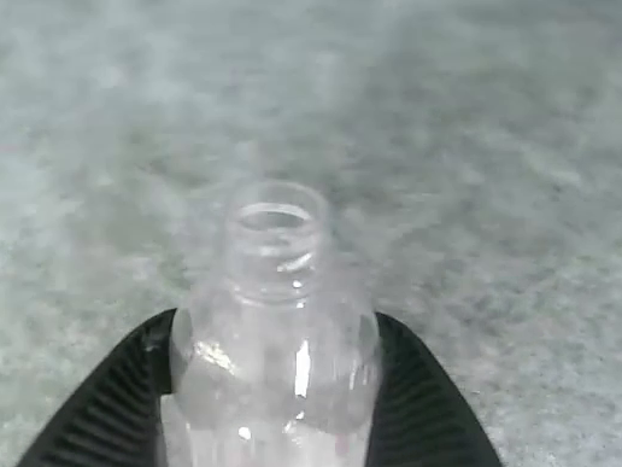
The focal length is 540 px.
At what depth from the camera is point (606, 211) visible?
13.6cm

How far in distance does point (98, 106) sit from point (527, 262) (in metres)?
0.117

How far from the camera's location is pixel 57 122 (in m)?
0.137

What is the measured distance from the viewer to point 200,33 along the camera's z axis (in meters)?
0.125

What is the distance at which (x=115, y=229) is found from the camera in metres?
0.150

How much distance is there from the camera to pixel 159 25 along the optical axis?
0.125 m

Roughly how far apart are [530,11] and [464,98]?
0.071 feet

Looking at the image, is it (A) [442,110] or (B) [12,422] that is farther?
(B) [12,422]

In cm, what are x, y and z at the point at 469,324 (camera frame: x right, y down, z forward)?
(4.5, 2.6, 15.5)

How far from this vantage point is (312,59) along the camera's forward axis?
0.412ft

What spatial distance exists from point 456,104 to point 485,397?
0.091 m

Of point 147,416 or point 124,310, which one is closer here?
point 147,416

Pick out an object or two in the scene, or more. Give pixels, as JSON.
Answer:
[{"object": "clear plastic bottle", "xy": [273, 276]}]

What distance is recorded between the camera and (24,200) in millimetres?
148

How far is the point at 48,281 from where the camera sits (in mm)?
160

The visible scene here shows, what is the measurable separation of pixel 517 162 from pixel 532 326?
0.049 metres

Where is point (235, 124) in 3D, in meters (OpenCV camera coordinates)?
(-0.019, -0.027, 0.134)
